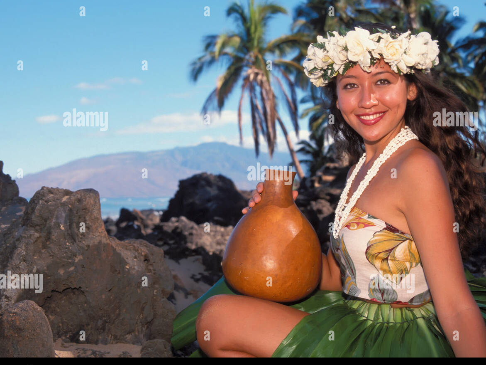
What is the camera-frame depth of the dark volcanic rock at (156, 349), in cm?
312.5
